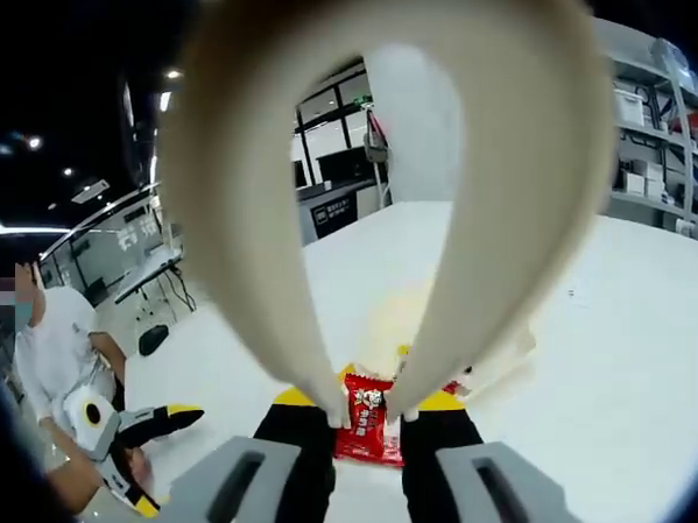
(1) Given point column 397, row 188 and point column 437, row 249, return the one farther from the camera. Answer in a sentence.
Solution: Depth comparison of point column 397, row 188 and point column 437, row 249: the farther is point column 397, row 188.
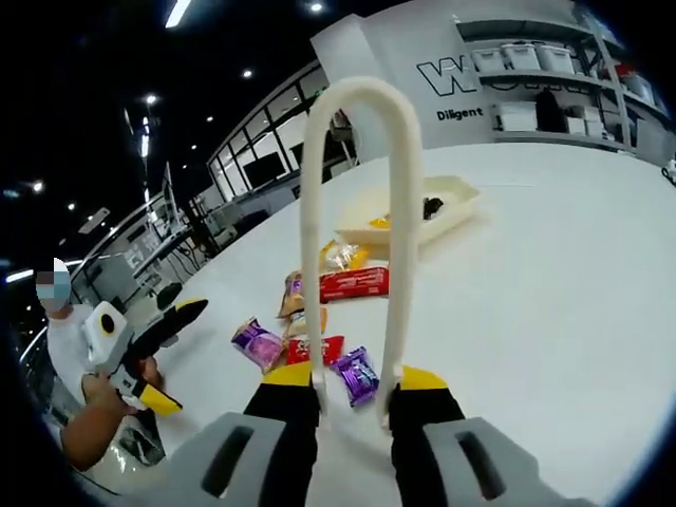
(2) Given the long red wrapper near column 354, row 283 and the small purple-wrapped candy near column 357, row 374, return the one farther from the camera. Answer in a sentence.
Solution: Depth comparison of the long red wrapper near column 354, row 283 and the small purple-wrapped candy near column 357, row 374: the farther is the long red wrapper.
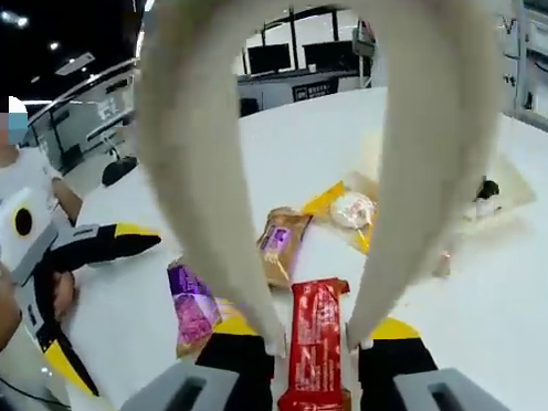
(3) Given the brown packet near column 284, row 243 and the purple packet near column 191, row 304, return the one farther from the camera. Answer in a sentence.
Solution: Depth comparison of the brown packet near column 284, row 243 and the purple packet near column 191, row 304: the farther is the brown packet.
